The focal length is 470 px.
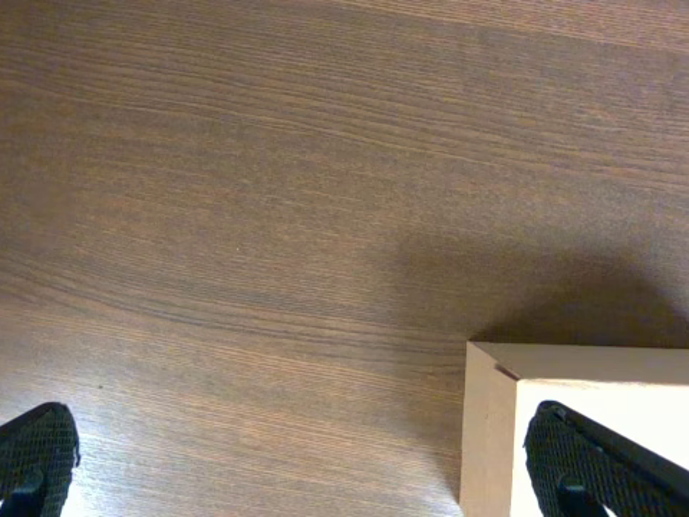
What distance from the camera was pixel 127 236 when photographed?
363mm

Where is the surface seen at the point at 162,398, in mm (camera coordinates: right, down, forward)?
(-147, 113, 365)

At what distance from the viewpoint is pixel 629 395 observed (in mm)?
274

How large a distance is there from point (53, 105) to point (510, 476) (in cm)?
42.4

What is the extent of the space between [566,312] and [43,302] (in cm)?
41.7

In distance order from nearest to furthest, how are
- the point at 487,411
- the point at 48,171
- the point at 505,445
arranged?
the point at 505,445 → the point at 487,411 → the point at 48,171

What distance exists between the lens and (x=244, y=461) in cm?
36.8

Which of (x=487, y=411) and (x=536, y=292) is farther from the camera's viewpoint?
(x=536, y=292)

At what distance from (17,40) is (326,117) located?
0.261m

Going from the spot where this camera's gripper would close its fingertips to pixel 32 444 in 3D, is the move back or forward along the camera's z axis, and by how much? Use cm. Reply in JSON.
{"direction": "back", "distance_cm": 1.9}

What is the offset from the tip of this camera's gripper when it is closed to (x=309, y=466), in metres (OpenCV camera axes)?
(-0.020, 0.131, 0.275)

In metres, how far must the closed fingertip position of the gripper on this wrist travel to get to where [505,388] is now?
0.223

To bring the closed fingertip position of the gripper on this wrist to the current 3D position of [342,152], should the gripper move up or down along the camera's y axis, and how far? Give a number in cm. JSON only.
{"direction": "up", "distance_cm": 11.7}

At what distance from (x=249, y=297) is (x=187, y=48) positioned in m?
0.206

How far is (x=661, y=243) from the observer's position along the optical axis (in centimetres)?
37.5

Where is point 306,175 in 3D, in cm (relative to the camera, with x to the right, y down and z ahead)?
(-3.1, -6.5, 36.6)

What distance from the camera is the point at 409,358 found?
37.1 centimetres

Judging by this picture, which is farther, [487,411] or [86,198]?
[86,198]

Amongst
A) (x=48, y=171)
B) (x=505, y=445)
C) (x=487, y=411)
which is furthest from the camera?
(x=48, y=171)

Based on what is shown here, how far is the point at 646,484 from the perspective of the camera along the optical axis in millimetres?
67

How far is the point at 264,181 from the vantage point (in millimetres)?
365

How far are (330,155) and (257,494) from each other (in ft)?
0.909

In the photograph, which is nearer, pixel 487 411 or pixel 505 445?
pixel 505 445

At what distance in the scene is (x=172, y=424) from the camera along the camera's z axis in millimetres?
366

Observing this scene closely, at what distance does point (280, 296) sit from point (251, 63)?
7.31 inches

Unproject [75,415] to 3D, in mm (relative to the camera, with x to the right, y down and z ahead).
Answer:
(-221, 129, 363)

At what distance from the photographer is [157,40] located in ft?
1.186
